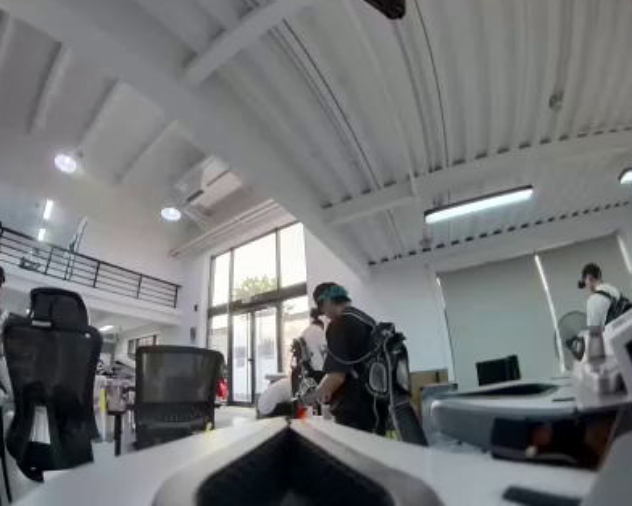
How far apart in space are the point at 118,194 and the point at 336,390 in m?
6.783

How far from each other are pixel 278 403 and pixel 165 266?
505.3 cm

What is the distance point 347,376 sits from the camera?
1.104m

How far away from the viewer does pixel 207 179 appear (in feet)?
16.550

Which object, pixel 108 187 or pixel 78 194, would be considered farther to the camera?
pixel 108 187

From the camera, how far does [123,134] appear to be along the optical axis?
4.138 meters

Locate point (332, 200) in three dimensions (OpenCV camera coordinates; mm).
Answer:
(186, -575, 2696)

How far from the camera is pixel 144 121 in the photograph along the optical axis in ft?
13.378

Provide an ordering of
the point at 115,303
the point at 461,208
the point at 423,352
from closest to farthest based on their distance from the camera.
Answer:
the point at 461,208, the point at 423,352, the point at 115,303

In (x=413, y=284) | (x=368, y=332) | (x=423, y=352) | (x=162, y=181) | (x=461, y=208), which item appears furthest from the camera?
(x=162, y=181)

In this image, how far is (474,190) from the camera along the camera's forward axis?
262.1 cm

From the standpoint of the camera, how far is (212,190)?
17.781ft

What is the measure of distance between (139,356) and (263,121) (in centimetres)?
178.4

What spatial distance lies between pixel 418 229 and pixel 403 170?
4.129 feet

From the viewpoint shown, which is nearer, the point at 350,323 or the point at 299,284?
the point at 350,323

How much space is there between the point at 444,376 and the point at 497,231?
2.429 m

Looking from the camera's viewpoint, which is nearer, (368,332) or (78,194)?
(368,332)

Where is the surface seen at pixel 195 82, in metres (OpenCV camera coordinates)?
(-0.676, -1.047, 1.252)

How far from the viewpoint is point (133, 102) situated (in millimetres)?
3665

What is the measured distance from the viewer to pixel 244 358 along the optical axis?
16.451 feet

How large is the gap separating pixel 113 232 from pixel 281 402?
18.205 ft

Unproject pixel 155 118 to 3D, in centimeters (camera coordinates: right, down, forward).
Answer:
(-307.6, -283.2, 411.1)

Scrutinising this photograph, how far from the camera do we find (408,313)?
3771mm
